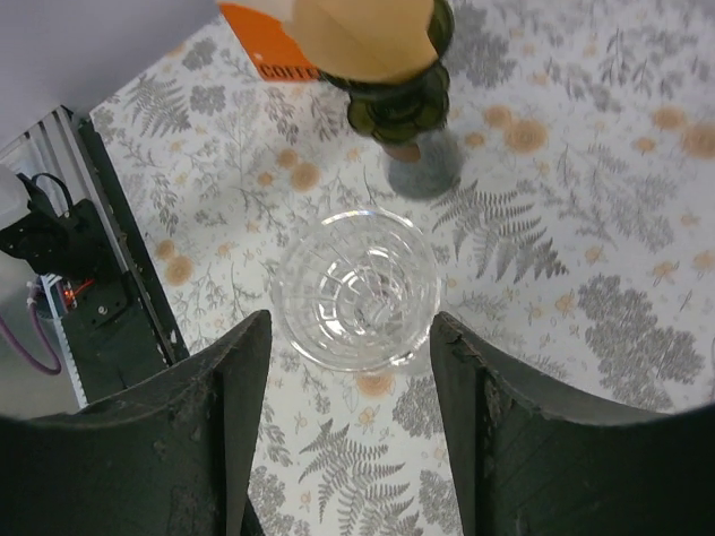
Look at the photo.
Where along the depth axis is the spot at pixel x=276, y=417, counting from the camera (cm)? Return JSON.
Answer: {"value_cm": 47.8}
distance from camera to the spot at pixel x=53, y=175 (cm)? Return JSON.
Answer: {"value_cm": 68.0}
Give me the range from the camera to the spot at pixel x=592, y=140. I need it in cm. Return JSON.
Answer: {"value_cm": 47.7}
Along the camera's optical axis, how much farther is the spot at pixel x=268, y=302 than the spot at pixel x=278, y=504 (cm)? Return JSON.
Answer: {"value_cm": 7.2}
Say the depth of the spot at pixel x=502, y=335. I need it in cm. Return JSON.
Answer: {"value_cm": 44.2}
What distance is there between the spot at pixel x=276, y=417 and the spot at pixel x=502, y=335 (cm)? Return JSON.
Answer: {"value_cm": 25.4}
